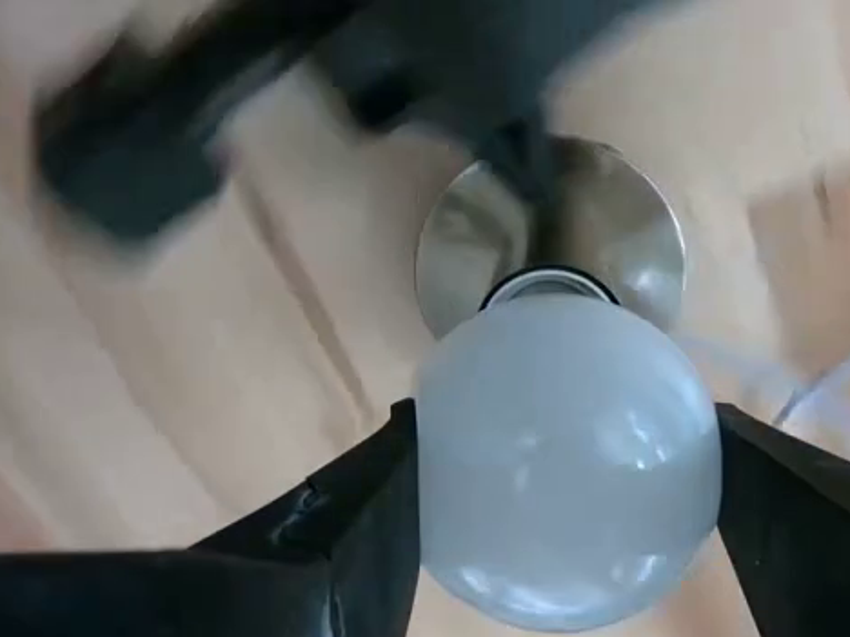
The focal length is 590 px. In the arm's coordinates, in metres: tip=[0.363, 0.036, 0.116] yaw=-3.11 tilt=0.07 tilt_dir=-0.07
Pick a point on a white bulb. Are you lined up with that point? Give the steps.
White bulb: at (569, 441)
Spot straight below the gripper: (571, 431)
Gap right in the image ≈ -0.001 m
Gap up in the image ≈ 0.009 m
Image right, in the arm's axes = (cos(yaw), sin(yaw)) = (cos(-3.11), sin(-3.11)) = (-1.000, -0.032)
Image up, in the arm's axes = (-sin(yaw), cos(yaw)) = (0.032, -1.000)
Move = gap right × image right + gap up × image up = -0.001 × (-1.000, -0.032) + 0.009 × (0.032, -1.000) = (0.001, -0.009) m
Target = tip + move = (0.363, 0.036) + (0.001, -0.009) = (0.364, 0.027) m
Distance to move = √(0.001² + (-0.009)²) = 0.009 m
Lined up (within 0.02 m)? 0.009 < 0.02, so yes
